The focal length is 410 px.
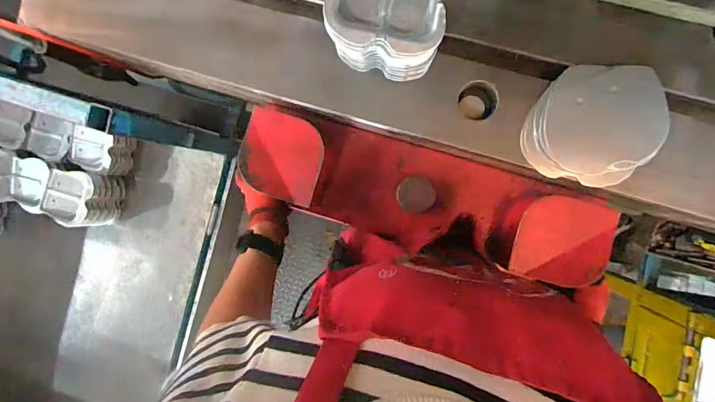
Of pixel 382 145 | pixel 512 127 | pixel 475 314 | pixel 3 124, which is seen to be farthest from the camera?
pixel 3 124

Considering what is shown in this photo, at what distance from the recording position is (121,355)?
102.4cm

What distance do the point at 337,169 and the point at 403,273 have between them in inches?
14.27

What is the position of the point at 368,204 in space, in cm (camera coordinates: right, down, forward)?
(1.8, 0.6, 66.5)

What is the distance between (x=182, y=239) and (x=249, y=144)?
537 mm

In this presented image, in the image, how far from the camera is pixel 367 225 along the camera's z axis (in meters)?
0.667

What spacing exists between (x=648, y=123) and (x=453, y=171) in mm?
251

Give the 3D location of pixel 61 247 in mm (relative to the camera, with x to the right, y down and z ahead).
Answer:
(-798, 125, 1120)

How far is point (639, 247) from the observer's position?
77.8 cm

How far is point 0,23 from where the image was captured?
602mm

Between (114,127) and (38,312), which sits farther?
(38,312)

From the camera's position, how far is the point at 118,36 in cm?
63.6

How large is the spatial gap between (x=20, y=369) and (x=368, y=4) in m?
1.288

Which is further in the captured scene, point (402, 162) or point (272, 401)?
point (402, 162)

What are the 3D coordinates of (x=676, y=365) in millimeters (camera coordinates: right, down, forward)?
(573, 295, 744)

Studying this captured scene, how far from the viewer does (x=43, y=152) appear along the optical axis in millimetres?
951

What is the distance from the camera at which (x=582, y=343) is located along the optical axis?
0.938 ft

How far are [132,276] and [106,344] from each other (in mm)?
174

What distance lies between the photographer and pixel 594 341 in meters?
0.290

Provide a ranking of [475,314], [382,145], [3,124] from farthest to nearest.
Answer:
[3,124], [382,145], [475,314]

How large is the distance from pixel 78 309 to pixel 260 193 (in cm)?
79.4

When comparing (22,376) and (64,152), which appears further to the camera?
(22,376)

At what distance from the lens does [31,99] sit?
0.634 meters
